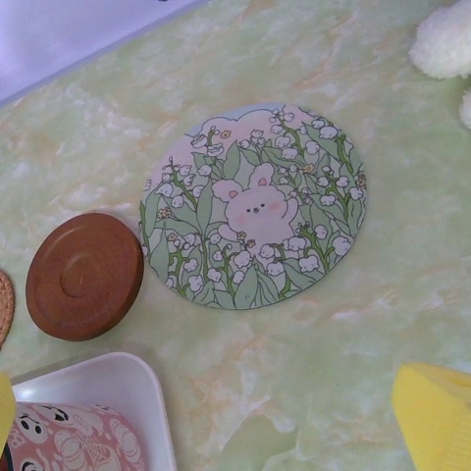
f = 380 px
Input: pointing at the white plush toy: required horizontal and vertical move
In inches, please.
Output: 6.7 inches to the right, then 3.3 inches up
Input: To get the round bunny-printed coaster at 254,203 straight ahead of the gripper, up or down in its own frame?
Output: down
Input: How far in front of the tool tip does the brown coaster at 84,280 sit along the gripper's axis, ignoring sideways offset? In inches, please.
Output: about 8.0 inches
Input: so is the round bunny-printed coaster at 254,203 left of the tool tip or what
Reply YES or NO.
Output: NO
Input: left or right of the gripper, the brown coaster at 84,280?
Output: left
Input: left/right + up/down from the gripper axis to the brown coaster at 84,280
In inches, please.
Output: 3.7 inches to the left, then 3.7 inches down
